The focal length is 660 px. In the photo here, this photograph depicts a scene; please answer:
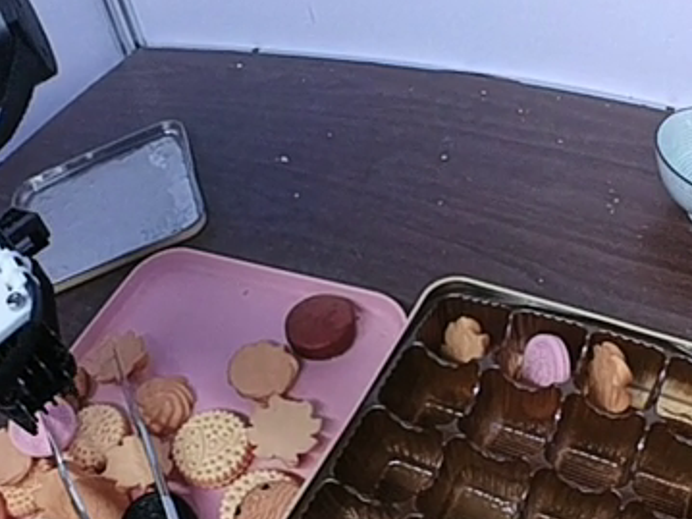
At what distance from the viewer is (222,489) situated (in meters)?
0.344

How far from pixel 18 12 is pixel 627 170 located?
16.88 inches

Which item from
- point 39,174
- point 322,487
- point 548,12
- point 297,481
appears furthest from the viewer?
point 39,174

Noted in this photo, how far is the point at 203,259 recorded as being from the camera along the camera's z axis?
473 mm

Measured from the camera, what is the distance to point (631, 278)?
40.0 cm

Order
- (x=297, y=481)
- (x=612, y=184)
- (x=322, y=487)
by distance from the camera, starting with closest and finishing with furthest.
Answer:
(x=322, y=487) → (x=297, y=481) → (x=612, y=184)

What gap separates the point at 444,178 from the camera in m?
0.506

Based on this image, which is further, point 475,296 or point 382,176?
point 382,176

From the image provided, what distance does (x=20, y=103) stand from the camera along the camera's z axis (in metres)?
0.253

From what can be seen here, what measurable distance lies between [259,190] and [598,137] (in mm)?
285

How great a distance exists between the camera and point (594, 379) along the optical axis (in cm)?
30.3

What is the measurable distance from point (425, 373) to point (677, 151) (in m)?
0.252

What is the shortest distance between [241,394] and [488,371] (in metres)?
0.150

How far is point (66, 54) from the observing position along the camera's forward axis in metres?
0.787

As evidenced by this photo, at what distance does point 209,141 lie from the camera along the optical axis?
60.9cm

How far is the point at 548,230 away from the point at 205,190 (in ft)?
0.941

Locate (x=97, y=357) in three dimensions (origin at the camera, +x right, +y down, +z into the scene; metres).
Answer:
(-0.169, 0.064, 0.418)

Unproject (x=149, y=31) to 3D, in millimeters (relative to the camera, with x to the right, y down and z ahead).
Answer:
(-274, -316, 847)

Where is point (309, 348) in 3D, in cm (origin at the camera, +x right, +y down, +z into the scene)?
(-2.2, 5.3, 38.8)

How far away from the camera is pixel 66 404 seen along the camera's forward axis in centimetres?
38.3

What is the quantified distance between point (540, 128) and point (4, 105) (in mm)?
421

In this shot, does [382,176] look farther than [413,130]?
No

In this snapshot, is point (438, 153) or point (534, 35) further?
point (534, 35)
